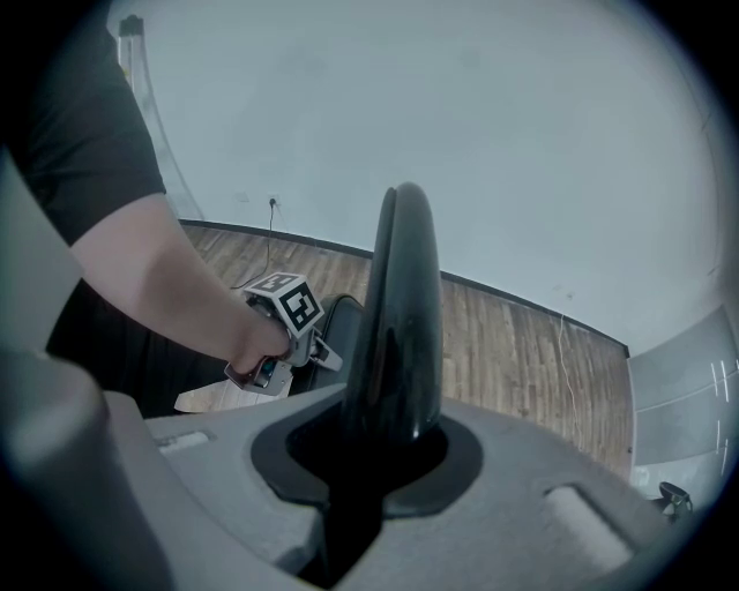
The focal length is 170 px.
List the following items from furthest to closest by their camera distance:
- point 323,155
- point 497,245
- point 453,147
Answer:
point 497,245 → point 323,155 → point 453,147

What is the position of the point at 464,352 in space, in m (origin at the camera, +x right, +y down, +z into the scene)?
(0.636, 0.372, 1.058)

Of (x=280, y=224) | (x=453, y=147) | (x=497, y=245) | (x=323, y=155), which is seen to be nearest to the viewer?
(x=453, y=147)

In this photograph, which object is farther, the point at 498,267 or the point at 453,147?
the point at 498,267

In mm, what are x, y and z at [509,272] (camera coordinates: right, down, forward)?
(1049, -182, 1098)

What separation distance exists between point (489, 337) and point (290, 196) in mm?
1659

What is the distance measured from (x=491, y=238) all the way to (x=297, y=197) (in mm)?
1203

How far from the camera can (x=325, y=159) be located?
0.724m

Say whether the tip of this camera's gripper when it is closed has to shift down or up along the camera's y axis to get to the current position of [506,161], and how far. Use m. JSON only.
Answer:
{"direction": "up", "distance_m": 0.659}

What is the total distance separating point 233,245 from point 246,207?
297 mm

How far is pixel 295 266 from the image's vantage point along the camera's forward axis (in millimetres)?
1132

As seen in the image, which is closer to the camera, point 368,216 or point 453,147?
point 453,147

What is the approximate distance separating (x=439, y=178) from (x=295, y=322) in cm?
89.4

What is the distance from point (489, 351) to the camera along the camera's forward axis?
42.79 inches

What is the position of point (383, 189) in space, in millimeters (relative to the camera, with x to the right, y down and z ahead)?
(74, -559, 823)

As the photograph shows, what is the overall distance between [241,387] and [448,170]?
1.005 metres

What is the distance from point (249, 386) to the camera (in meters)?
0.179

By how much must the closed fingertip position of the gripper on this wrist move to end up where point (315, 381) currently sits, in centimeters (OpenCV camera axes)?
(-8.2, 8.7, 16.0)

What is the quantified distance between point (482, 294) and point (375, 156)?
4.193ft

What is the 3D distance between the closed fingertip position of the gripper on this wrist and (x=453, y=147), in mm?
916

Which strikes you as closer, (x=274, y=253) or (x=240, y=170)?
(x=240, y=170)

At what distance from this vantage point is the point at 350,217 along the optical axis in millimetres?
1004

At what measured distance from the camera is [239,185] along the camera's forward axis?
0.853 metres

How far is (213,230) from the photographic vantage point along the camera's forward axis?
110.4 centimetres

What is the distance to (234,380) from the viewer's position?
0.178 m

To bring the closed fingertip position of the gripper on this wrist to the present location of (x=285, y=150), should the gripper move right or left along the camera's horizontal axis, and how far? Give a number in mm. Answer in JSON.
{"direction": "left", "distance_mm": 421}

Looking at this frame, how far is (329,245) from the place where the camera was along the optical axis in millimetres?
1215
